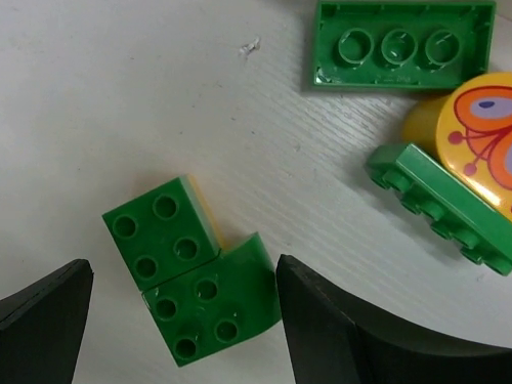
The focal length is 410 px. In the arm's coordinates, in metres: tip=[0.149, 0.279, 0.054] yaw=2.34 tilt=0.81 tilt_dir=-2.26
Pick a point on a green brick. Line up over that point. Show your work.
Green brick: pixel (374, 44)
Going straight down, the gripper lands at: (183, 266)
Gap right in the image ~ 0.071 m
Gap up in the image ~ 0.082 m
Image right, in the arm's axes = (cos(yaw), sin(yaw)) = (cos(2.34), sin(2.34)) = (-0.696, 0.718)
Image up, in the arm's axes = (-sin(yaw), cos(yaw)) = (-0.718, -0.696)
Move = gap right * image right + gap up * image up = 0.071 * (-0.696, 0.718) + 0.082 * (-0.718, -0.696) = (-0.108, -0.006) m
New position = tip + move = (0.149, 0.279) + (-0.108, -0.006) = (0.041, 0.273) m
Distance to move = sqrt((-0.108)**2 + (-0.006)**2) = 0.108 m
Lined up before the move (within 0.02 m)? 0.108 >= 0.02, so no
